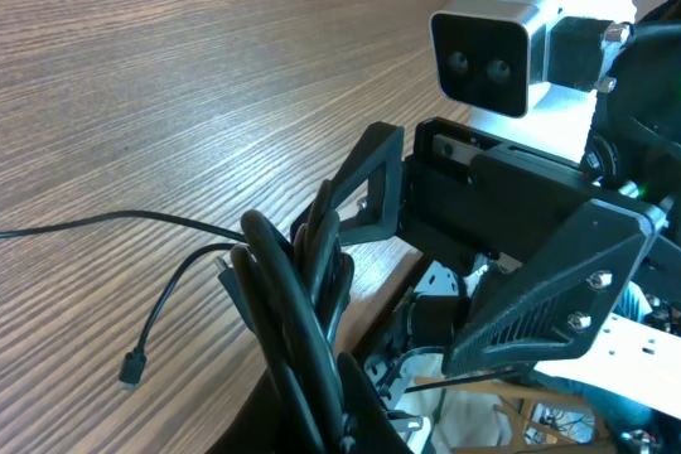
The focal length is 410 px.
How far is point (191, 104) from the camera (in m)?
0.332
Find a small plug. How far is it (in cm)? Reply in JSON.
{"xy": [134, 363], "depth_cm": 27.7}
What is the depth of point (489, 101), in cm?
17.0
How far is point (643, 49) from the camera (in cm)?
17.3
